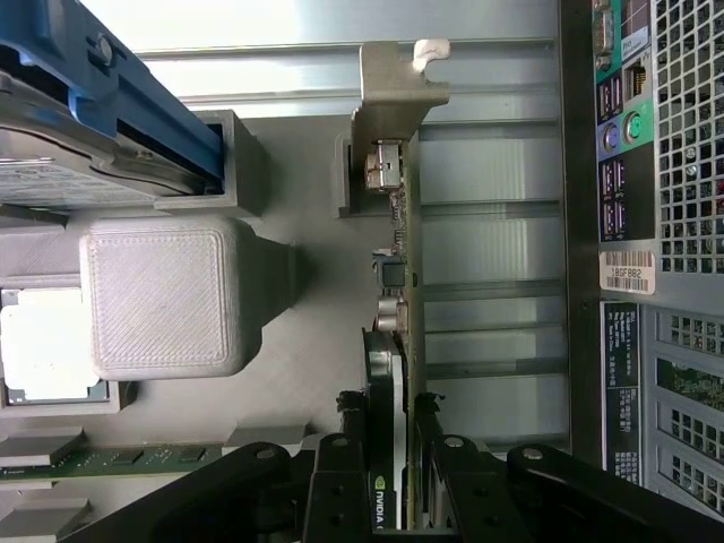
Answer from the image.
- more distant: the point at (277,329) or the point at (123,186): the point at (277,329)
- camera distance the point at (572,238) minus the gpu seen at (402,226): 5.7 centimeters
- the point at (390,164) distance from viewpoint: 14.1 centimeters
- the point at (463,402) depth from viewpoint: 22.7 centimeters
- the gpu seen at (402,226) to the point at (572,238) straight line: 10.2 centimeters
